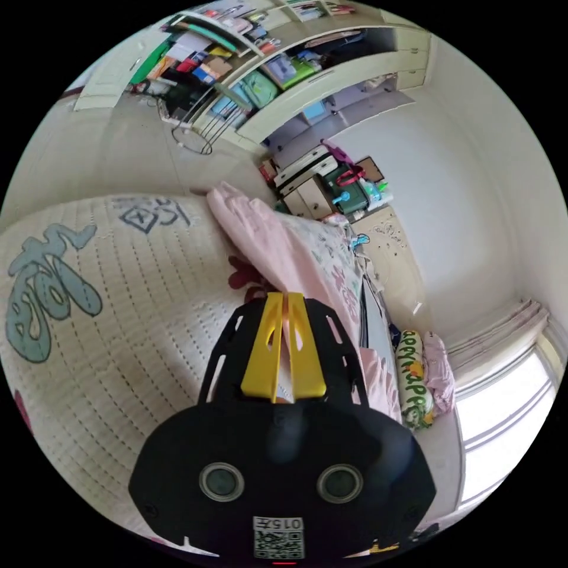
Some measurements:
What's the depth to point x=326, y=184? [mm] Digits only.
1600
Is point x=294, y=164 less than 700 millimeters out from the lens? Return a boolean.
False
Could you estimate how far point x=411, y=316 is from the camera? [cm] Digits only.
194.5
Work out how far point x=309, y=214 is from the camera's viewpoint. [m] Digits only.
1.573
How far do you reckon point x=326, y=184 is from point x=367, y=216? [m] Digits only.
0.666
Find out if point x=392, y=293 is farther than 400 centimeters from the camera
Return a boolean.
False
